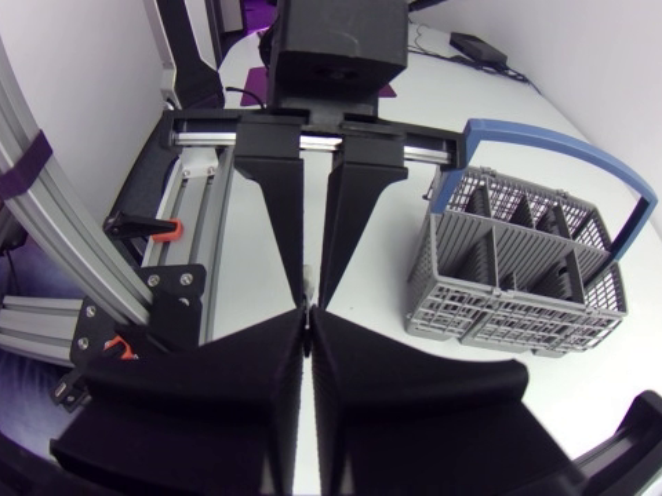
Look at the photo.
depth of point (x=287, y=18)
about 7.7 cm
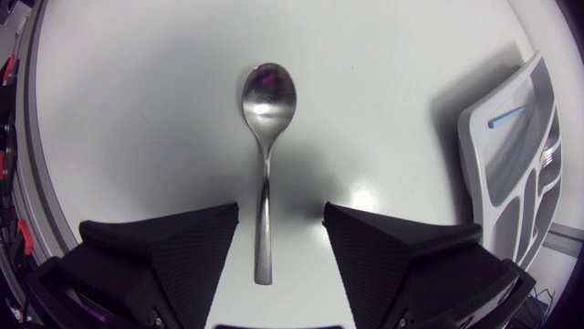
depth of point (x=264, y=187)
about 11.3 cm
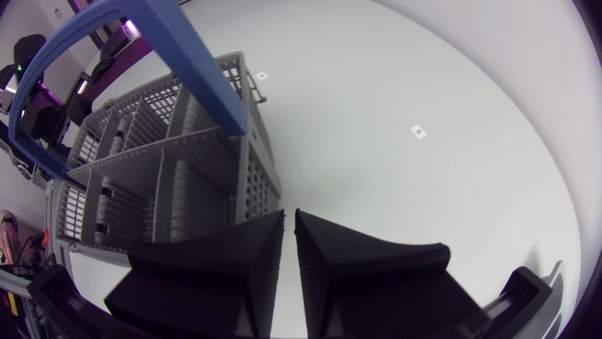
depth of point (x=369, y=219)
about 19.3 cm
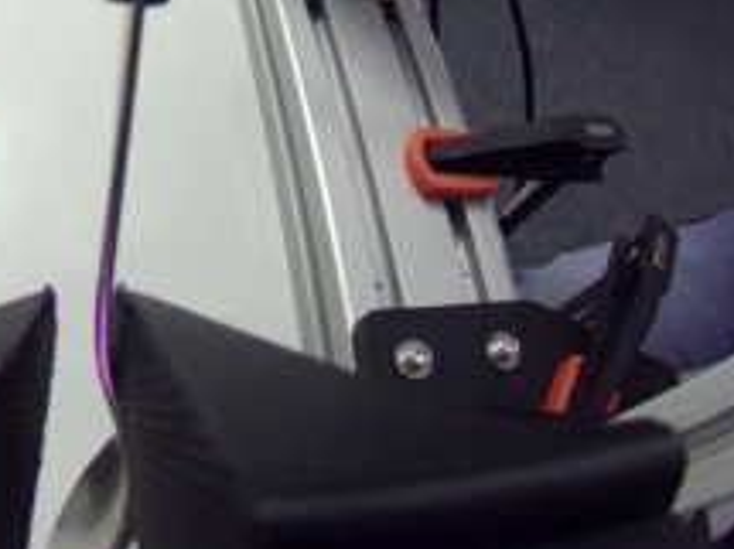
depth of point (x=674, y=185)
about 169.4 cm
